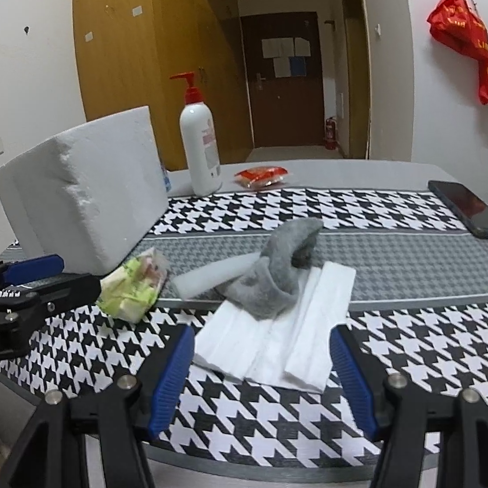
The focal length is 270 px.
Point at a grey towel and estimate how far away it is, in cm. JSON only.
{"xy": [269, 289], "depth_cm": 18.3}
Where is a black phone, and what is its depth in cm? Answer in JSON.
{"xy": [481, 220], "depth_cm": 26.3}
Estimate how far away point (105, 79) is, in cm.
112.1
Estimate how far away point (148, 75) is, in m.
1.119
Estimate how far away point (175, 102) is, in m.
1.338
